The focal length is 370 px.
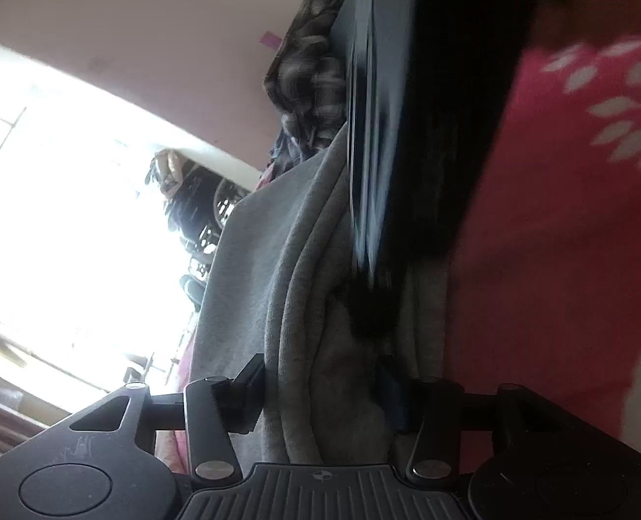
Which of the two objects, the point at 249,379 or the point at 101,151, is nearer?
the point at 249,379

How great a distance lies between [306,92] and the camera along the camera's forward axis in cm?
39.9

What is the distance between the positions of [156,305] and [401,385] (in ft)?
10.926

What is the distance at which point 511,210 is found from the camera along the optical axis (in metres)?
0.153

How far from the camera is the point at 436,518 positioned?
0.047 m

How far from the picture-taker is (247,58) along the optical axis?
1.737 meters

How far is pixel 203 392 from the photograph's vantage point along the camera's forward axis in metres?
0.095

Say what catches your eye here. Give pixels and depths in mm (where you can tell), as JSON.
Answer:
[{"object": "checked garment", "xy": [308, 63], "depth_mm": 390}, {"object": "grey garment", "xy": [293, 298]}]

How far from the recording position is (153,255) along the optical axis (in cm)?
306.1

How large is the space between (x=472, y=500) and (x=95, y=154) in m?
3.458

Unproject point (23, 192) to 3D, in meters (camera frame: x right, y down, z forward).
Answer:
(-2.670, -0.651, 2.493)

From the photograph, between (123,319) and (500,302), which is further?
(123,319)

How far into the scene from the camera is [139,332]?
295.3 centimetres

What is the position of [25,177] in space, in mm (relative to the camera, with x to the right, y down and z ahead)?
(-2666, -786, 2489)

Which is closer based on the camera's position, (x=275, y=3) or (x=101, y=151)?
(x=275, y=3)

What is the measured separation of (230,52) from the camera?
170.2cm

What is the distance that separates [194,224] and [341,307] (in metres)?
2.143

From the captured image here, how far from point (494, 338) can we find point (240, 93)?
1902mm
